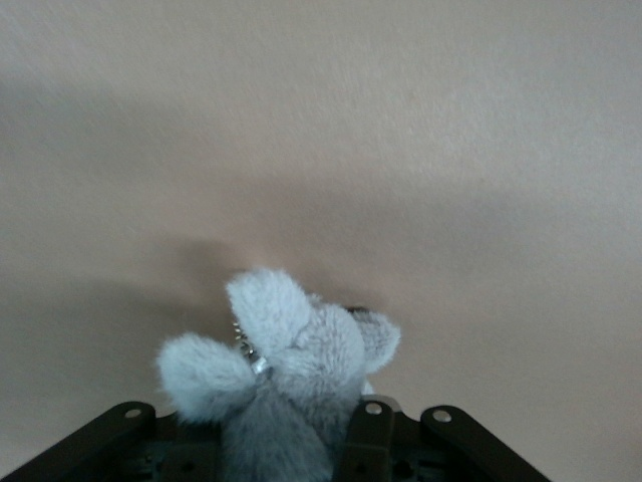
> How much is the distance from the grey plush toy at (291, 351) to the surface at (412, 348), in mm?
80
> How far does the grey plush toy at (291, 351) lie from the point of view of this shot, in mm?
118
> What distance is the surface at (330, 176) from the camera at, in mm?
148
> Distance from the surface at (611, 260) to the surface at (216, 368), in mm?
189
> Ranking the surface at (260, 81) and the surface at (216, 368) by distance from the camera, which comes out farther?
surface at (260, 81)
